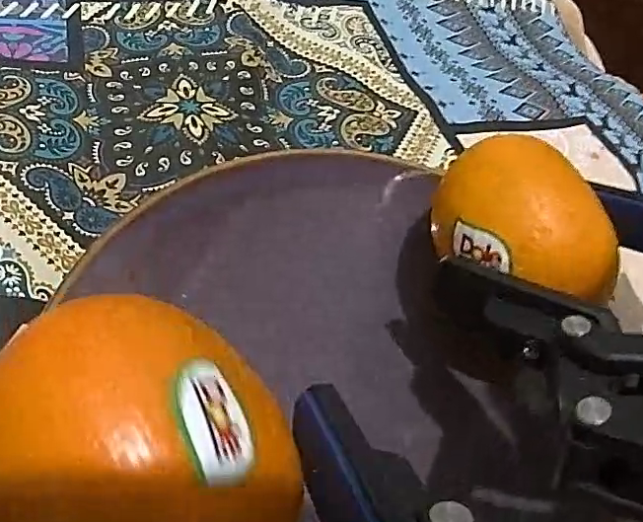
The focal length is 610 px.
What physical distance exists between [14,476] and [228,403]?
3.6cm

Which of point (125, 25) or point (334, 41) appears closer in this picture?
point (125, 25)

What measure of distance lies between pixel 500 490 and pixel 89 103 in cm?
20.5

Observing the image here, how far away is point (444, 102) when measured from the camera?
0.29m

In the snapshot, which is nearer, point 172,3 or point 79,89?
point 79,89

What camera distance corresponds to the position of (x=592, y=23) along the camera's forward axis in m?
1.95

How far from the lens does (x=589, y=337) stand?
0.12 meters

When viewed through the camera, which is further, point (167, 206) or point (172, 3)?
point (172, 3)

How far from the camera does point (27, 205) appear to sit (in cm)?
17.8

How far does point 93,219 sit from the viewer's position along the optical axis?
191 millimetres

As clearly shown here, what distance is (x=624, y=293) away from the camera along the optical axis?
0.792ft

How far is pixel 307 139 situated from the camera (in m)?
0.25

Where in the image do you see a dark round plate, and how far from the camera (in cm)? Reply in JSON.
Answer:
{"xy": [264, 236], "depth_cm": 18.2}

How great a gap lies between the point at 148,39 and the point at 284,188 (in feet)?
0.39

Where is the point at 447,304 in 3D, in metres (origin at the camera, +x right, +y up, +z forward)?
(0.035, -0.012, 0.163)

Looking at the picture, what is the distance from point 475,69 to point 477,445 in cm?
21.7

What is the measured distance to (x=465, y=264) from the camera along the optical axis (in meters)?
0.16

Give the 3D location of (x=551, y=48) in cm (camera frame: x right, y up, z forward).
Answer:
(16.6, 13.8, 37.9)
